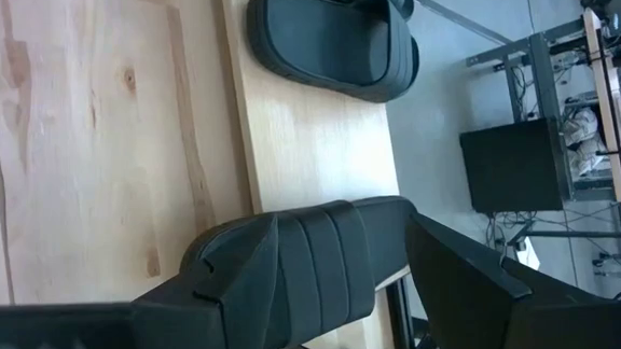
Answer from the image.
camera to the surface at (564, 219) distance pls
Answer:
Looks like 115.8 inches.
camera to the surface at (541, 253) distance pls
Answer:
Looks like 117.4 inches.
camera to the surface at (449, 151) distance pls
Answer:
Looks like 93.7 inches.
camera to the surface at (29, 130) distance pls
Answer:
Looks like 9.0 inches.
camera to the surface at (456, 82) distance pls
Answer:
Looks like 101.6 inches.
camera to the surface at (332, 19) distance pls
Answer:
Looks like 13.0 inches.
